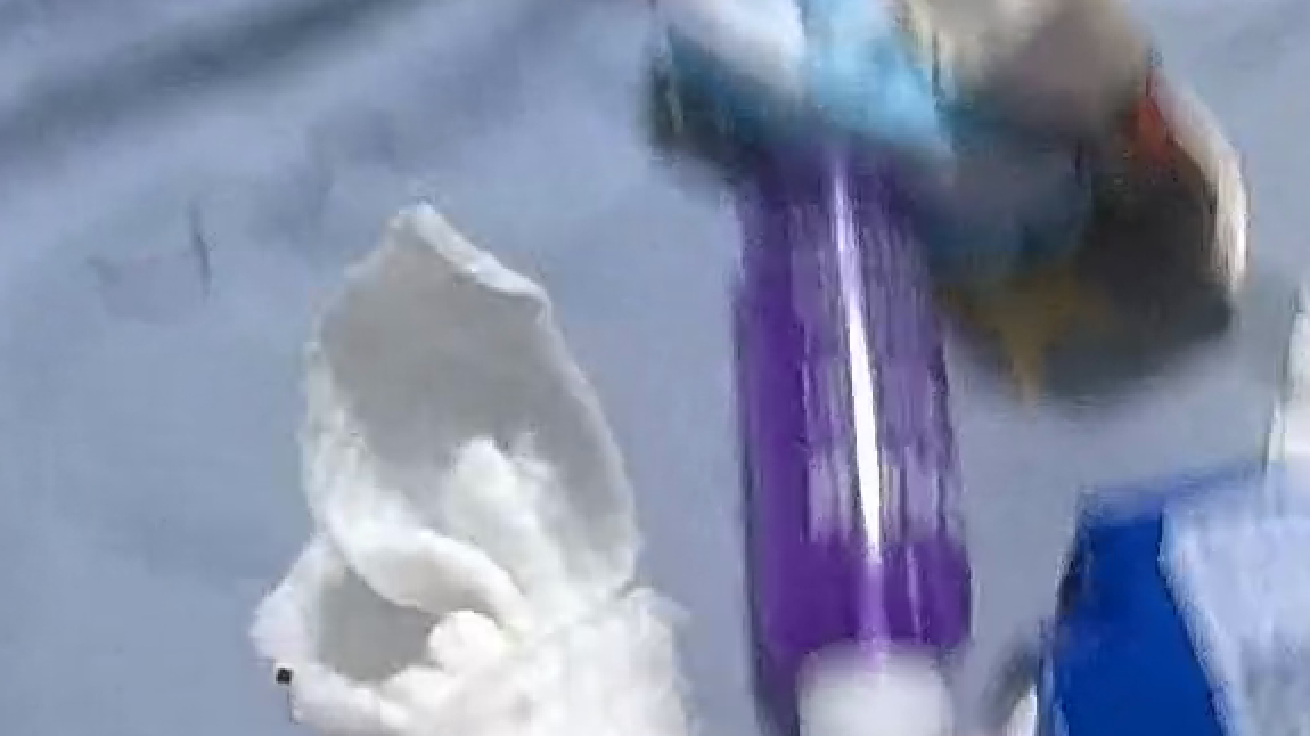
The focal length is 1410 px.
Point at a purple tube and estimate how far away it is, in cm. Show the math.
Location: (848, 420)
Edges: (751, 556), (962, 545)
Span in the image = sqrt((962 - 751)^2 + (556 - 545)^2) = 211 px
Physical span: about 3.2 cm
Distance from the camera = focal length * physical span / span in the image = 1410 * 3.2 / 211 = 21.4 cm
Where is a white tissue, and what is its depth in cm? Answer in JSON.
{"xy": [468, 645], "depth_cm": 12.7}
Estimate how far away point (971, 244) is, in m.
0.242
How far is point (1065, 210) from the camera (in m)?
0.237
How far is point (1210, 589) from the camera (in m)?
0.175
